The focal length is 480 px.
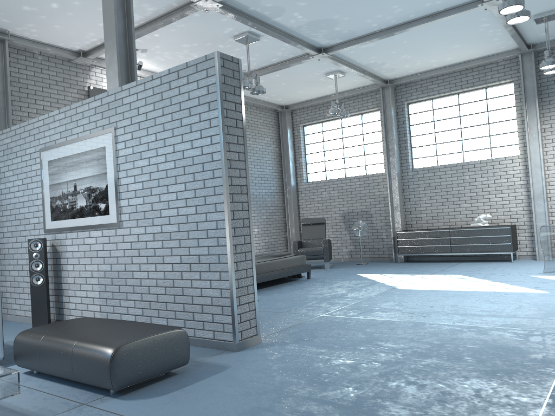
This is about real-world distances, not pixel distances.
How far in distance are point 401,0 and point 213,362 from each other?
18.2 ft

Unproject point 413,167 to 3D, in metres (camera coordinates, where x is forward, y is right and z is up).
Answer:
(10.69, 3.03, 0.91)

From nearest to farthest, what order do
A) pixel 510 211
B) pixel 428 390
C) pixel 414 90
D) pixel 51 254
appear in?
pixel 428 390 → pixel 51 254 → pixel 510 211 → pixel 414 90

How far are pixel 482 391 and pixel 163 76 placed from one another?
3.58 metres

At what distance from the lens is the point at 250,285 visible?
4140 millimetres

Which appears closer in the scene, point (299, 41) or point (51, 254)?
point (51, 254)

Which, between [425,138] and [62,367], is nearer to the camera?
[62,367]

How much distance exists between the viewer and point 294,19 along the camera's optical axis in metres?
7.08

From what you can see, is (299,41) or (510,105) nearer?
(299,41)

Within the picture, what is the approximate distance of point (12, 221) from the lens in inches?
245

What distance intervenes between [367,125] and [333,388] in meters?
9.17

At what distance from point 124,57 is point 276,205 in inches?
289

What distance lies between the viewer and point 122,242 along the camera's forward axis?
4.83 meters

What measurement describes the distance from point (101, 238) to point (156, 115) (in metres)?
1.49

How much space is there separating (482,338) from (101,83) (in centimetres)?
719

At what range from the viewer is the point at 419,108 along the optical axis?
10631mm

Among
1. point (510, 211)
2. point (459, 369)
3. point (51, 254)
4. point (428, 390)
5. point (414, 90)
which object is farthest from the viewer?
point (414, 90)

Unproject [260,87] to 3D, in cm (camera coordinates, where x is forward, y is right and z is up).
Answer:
(759, -27, 190)

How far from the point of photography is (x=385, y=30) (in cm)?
766

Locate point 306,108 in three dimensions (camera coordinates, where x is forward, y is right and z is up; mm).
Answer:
(12163, 734, 2530)

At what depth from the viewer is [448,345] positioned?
3.68m

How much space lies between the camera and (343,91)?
11.2m

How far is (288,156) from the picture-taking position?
12.1 meters
